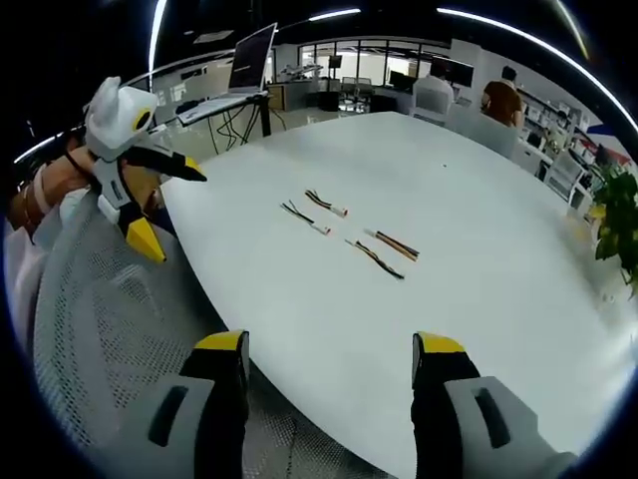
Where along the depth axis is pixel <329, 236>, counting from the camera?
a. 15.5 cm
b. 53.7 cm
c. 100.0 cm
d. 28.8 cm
d.
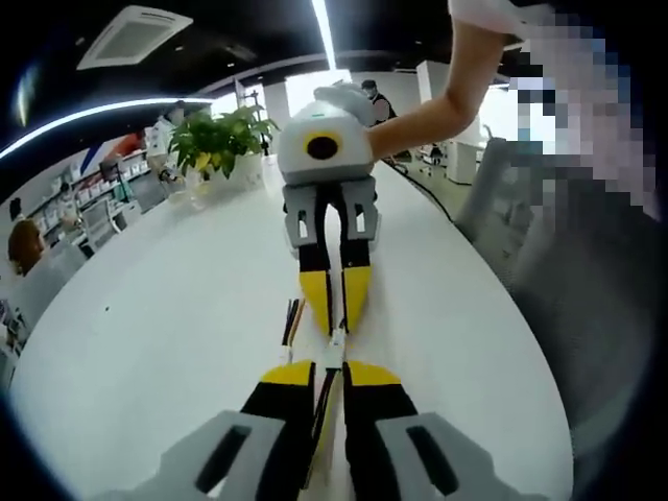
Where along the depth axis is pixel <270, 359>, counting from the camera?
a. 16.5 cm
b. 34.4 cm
a.
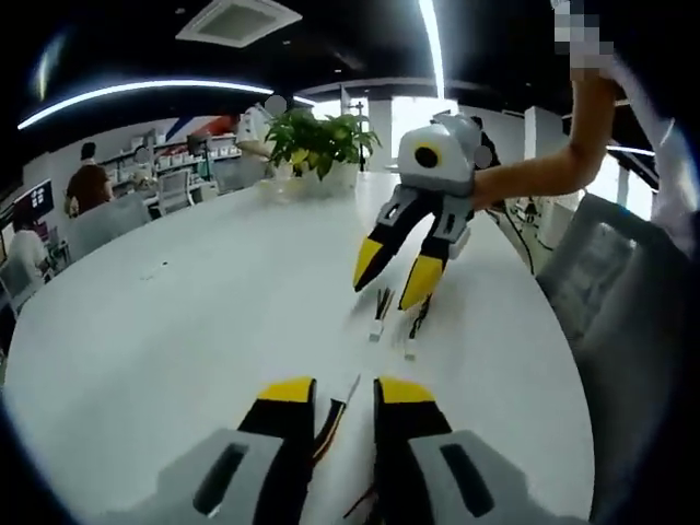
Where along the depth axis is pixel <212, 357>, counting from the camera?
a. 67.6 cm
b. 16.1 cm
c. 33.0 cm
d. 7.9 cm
b.
